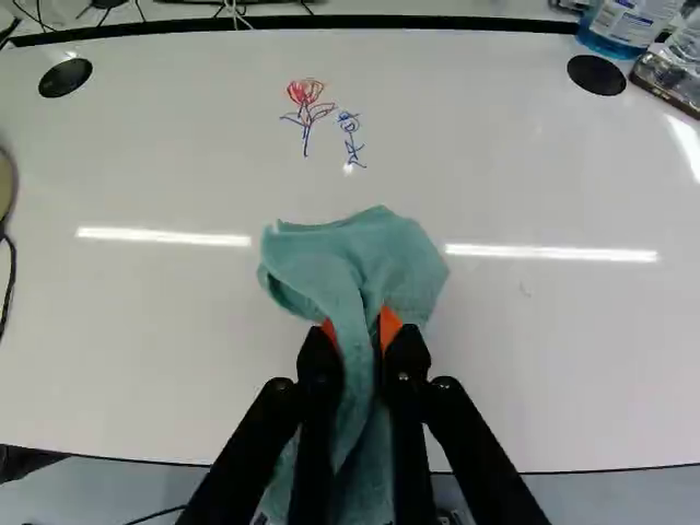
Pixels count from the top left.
Of point (x=158, y=41) and point (x=578, y=199), which is a longer way from the camera? Answer: point (x=158, y=41)
What's the distance to point (x=302, y=214) from the camera position? [m] Leave out the unit. Answer: 0.310
whether point (x=133, y=50) is farther from the viewer than point (x=611, y=399)
Write 1 for yes and 0 for no. Answer: 1
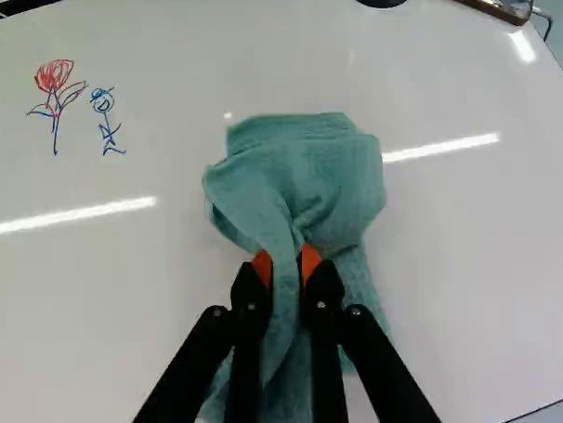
Of point (x=308, y=52) and point (x=250, y=282), which is a longer way from the camera? Answer: point (x=308, y=52)
What's the distance to point (x=454, y=155) from the camera position? [m] Leave out the unit. Answer: 0.233
whether point (x=337, y=307) is farther from the viewer than point (x=423, y=153)
Write 1 for yes and 0 for no. Answer: 0
